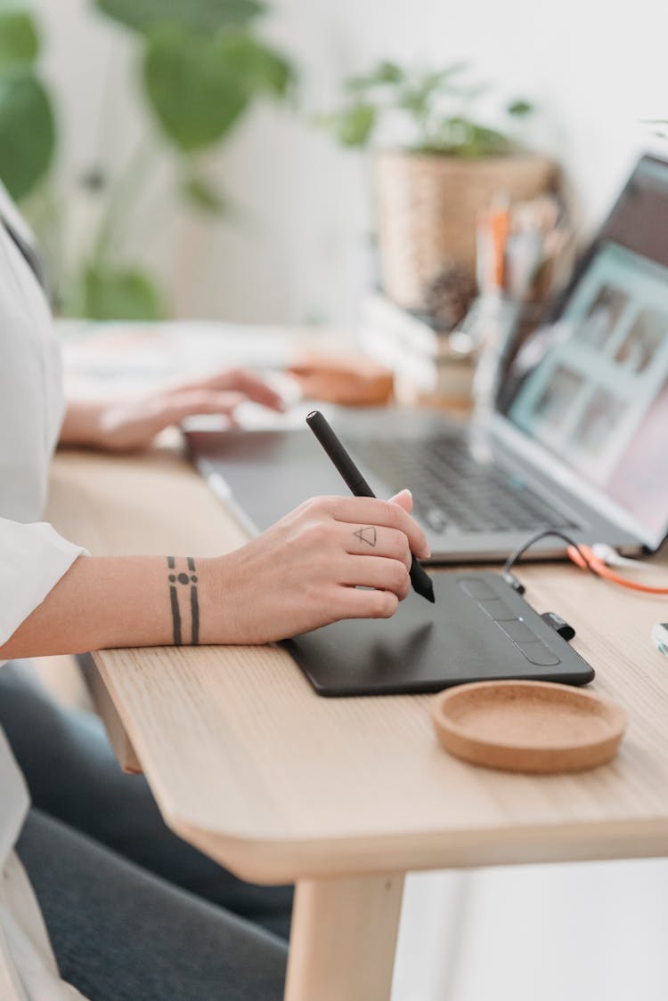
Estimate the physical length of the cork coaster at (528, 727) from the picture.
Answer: 9.8 centimetres
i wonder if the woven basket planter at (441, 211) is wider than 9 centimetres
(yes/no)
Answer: yes
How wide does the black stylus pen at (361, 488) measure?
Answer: 0.9 centimetres
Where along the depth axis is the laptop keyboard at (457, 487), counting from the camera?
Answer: 134.3 centimetres
